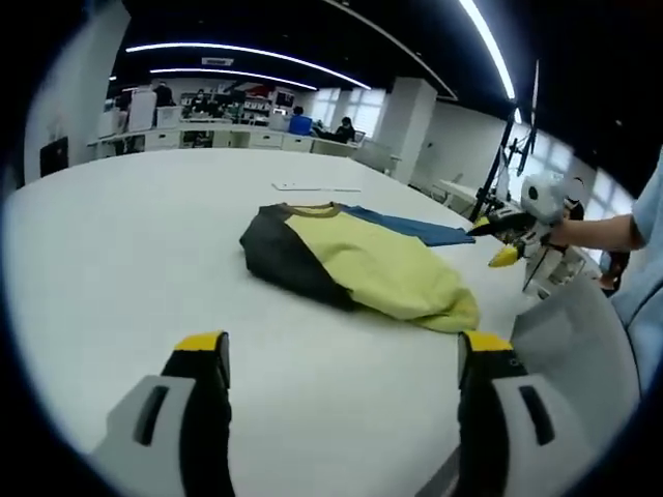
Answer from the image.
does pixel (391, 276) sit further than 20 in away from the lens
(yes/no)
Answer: no
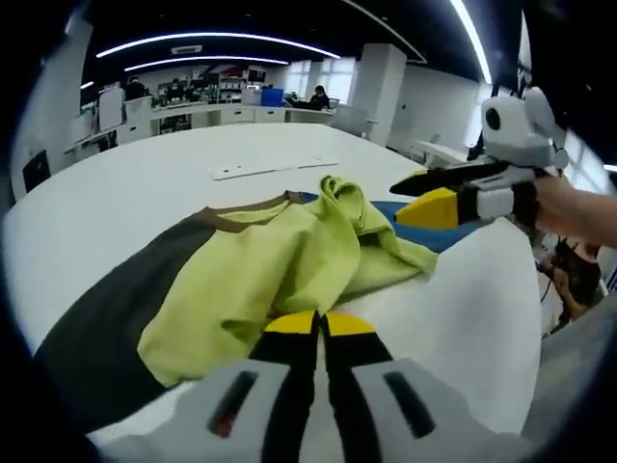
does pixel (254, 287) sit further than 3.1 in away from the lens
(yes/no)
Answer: yes
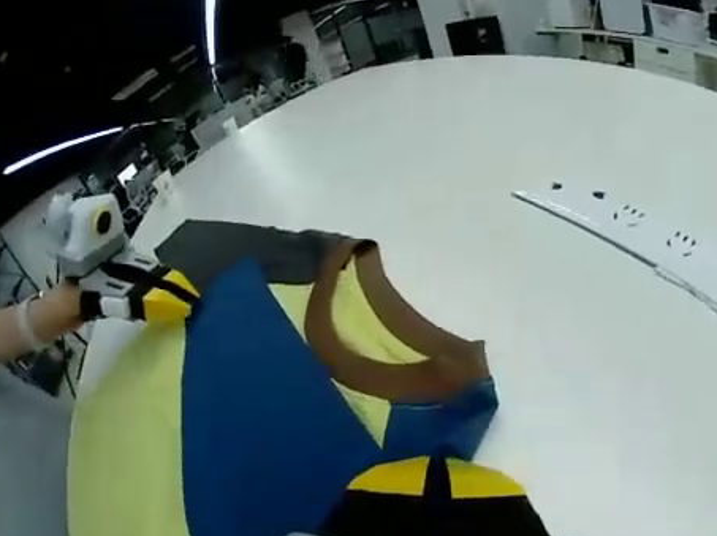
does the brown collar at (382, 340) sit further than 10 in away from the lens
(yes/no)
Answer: no
